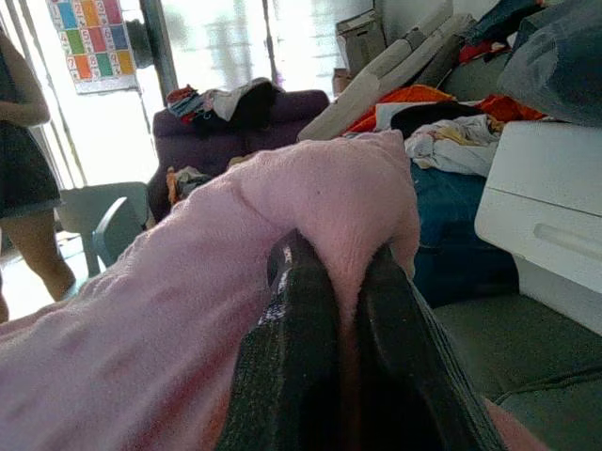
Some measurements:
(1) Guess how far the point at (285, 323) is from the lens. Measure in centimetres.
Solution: About 6.1 cm
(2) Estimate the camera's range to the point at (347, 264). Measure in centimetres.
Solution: About 7.3 cm
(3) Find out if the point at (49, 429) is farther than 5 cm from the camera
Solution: Yes
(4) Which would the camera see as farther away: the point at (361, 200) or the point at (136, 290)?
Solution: The point at (136, 290)
